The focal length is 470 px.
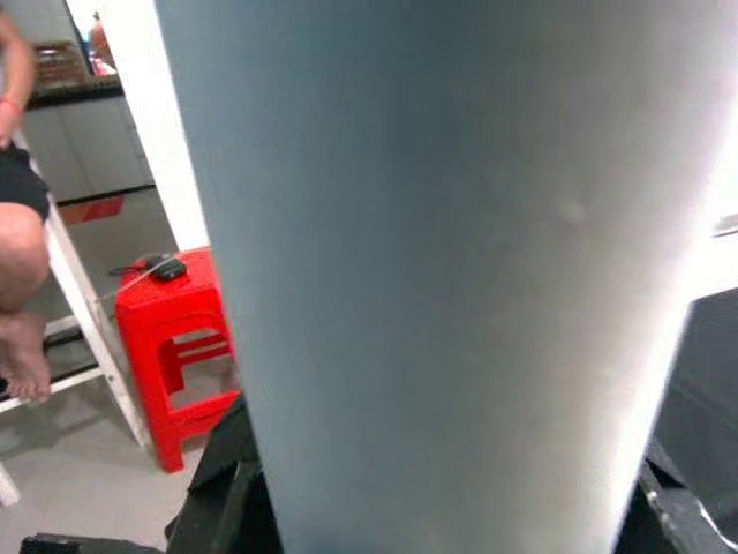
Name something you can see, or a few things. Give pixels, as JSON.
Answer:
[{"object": "red stool", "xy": [173, 336]}]

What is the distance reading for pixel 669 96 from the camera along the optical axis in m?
0.038

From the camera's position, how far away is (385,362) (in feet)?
0.158

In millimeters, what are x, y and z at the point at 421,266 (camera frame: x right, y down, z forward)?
(5, -1, 43)

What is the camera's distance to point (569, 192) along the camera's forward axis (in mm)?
40

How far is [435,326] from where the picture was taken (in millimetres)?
46

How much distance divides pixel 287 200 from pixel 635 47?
3.1cm

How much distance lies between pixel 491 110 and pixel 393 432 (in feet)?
0.116

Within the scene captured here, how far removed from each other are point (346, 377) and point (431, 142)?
0.026m

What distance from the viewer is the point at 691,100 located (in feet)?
0.127

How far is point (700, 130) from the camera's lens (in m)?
0.040

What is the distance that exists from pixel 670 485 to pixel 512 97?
5.9 centimetres

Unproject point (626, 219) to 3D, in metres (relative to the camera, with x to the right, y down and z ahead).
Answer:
(0.023, -0.005, 0.042)

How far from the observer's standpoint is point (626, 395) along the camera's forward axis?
0.052 meters

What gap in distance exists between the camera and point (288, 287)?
0.047 metres
